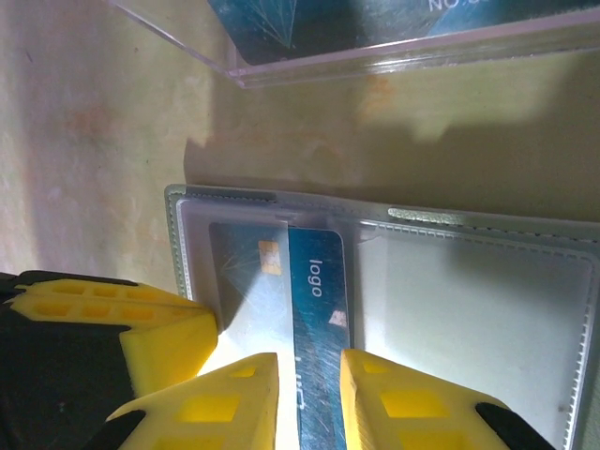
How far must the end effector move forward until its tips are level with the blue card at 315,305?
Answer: 2.1 cm
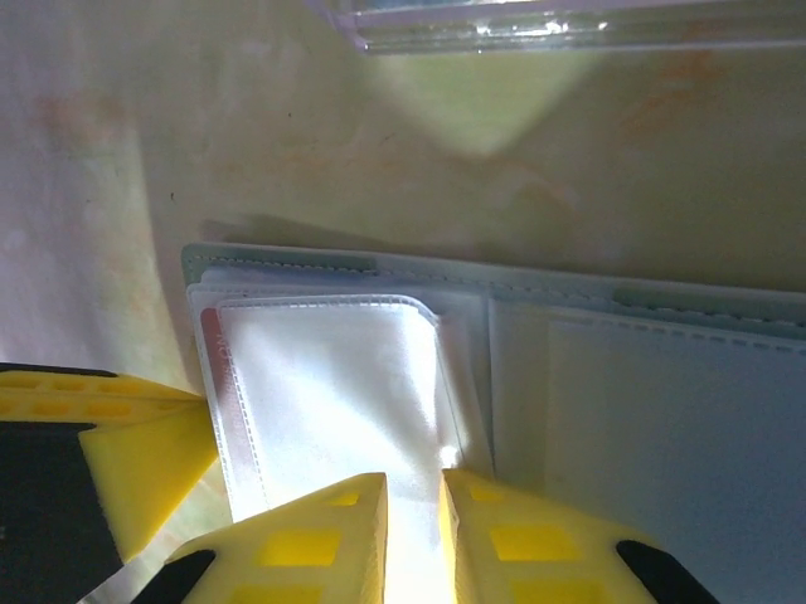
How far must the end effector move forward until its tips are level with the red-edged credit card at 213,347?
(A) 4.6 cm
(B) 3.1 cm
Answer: (B) 3.1 cm
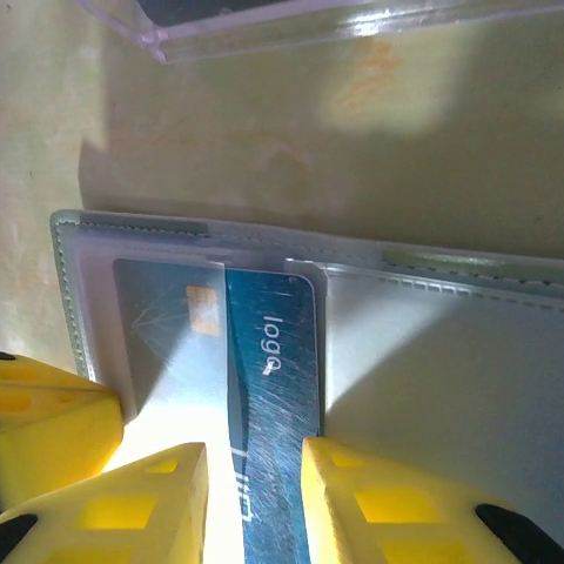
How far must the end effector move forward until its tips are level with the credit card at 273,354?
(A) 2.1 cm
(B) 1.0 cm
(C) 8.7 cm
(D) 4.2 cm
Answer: (B) 1.0 cm
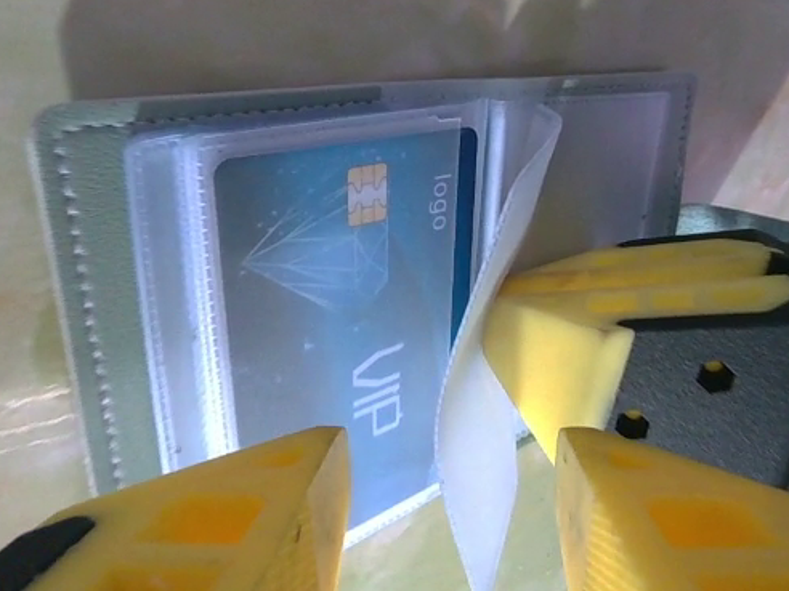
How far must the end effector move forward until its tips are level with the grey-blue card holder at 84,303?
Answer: 0.7 cm
